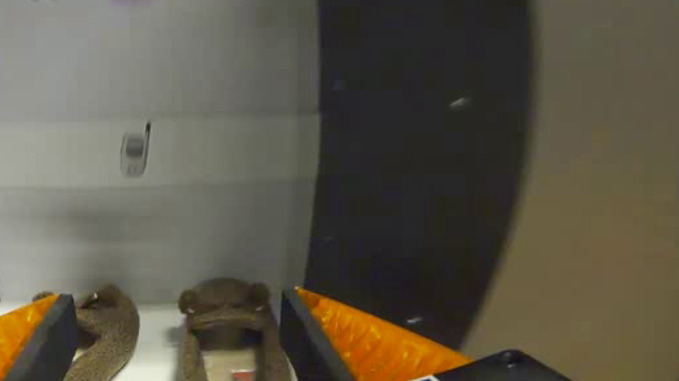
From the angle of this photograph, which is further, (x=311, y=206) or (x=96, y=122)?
(x=311, y=206)

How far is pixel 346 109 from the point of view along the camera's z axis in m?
0.363

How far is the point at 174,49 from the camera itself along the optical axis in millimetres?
347

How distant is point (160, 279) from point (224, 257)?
7.4cm

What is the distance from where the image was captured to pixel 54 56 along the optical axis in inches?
11.88

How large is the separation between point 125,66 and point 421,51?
25.8 cm

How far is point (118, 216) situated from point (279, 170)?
16.8 centimetres

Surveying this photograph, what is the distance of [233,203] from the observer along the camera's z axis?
0.418 metres

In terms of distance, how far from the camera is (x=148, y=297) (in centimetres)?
42.7

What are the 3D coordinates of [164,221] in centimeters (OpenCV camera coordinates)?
(-16.8, 3.9, 39.8)

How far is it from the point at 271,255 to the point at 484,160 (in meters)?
0.300

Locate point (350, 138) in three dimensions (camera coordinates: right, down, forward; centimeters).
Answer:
(1.0, -4.9, 36.2)

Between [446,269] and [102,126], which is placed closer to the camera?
[446,269]

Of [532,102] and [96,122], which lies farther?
[96,122]

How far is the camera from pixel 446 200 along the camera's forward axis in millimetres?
250

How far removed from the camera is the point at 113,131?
1.138 feet

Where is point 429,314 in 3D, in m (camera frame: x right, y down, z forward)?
(0.063, 0.091, 0.264)

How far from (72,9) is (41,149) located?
0.157 m

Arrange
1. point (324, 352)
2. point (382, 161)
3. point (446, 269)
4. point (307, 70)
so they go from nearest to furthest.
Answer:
point (324, 352), point (446, 269), point (382, 161), point (307, 70)

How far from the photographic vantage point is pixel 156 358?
342 millimetres

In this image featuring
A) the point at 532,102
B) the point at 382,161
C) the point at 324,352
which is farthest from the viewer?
the point at 382,161

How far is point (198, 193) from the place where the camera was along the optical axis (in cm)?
40.0

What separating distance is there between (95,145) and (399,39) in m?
0.284
